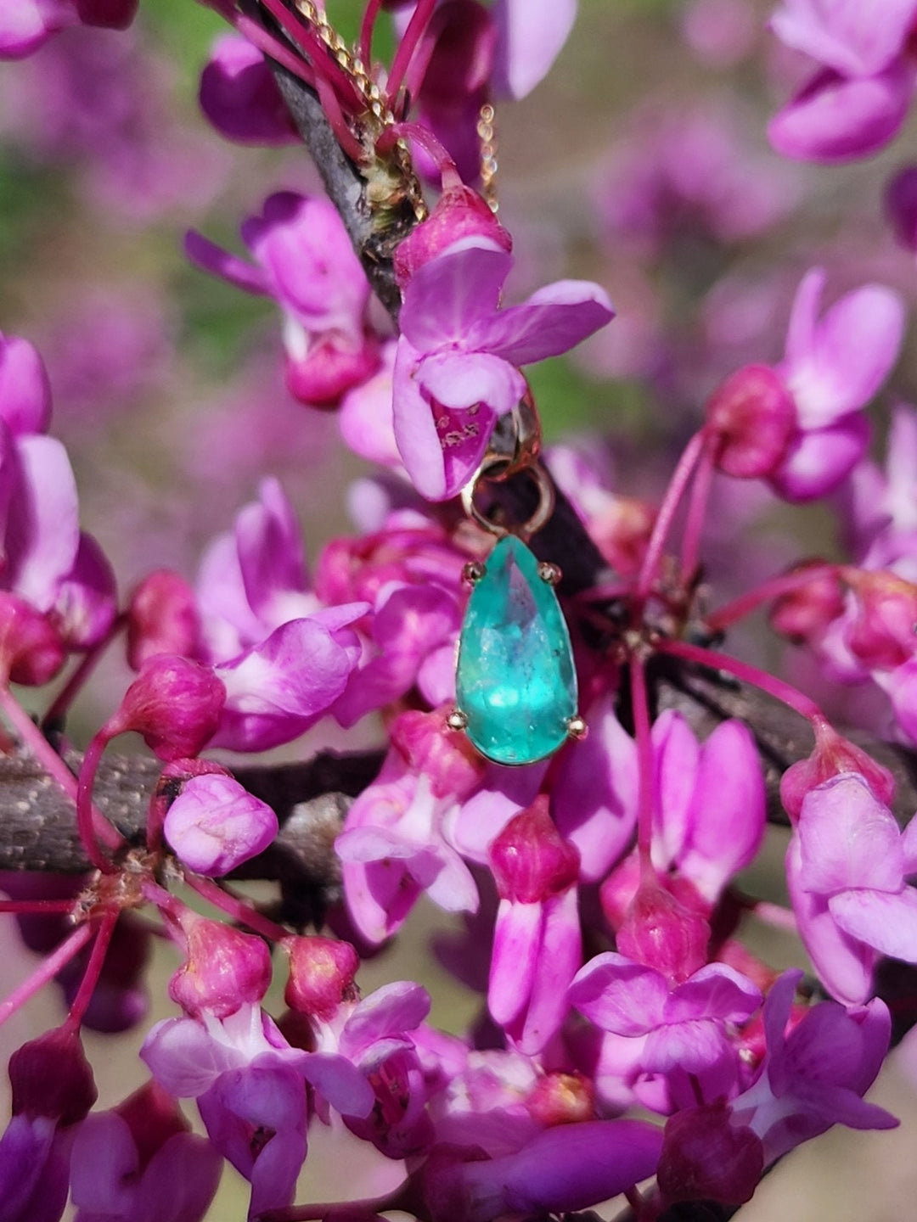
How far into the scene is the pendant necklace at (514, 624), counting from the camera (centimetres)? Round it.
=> 7 centimetres.
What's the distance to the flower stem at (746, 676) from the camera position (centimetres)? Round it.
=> 8 centimetres.
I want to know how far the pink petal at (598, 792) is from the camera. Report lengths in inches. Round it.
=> 3 inches.
